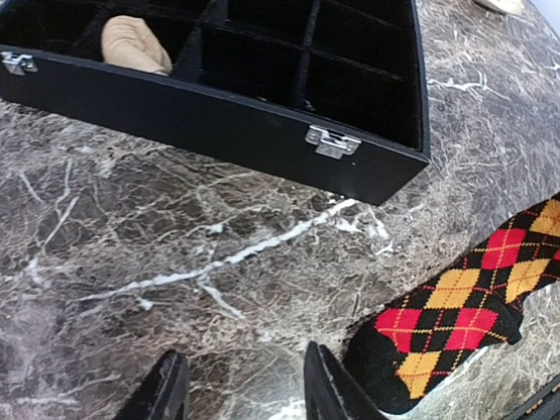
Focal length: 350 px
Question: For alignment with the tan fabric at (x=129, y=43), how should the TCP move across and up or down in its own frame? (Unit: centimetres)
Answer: left 8.9 cm, up 8.0 cm

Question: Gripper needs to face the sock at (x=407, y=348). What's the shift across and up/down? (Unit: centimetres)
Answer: right 11.4 cm, down 10.4 cm

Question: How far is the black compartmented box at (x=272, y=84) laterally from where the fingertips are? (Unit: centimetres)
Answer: right 2.6 cm

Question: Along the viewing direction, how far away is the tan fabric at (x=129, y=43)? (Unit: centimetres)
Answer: about 25.3 cm

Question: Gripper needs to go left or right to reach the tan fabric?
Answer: left

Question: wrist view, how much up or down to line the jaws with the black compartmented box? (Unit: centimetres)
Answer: up 4.2 cm

